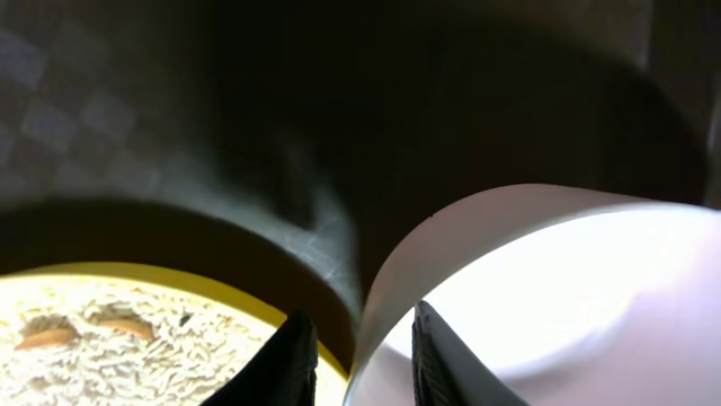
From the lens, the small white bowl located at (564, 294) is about thirteen centimetres away.
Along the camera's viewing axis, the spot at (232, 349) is thirteen centimetres out.
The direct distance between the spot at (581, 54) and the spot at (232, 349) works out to fifteen centimetres.
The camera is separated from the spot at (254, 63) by ten centimetres.
